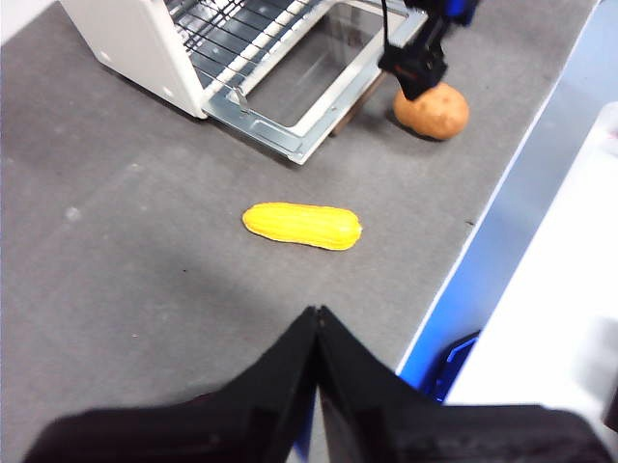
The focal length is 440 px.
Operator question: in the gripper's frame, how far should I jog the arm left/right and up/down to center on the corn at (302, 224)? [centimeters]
Left: 1.6 cm and down: 8.5 cm
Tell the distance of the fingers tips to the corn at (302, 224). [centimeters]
34.9 cm
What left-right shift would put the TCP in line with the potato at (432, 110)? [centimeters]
Right: 13.4 cm
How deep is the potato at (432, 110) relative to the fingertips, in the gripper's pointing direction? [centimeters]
42.5 cm
